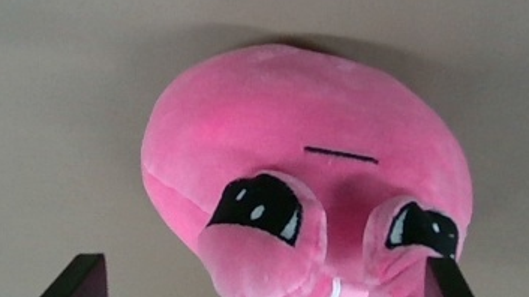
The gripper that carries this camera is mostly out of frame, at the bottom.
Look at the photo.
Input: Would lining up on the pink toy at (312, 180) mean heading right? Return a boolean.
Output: true
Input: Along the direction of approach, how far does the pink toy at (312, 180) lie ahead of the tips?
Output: Close to 3.9 inches.
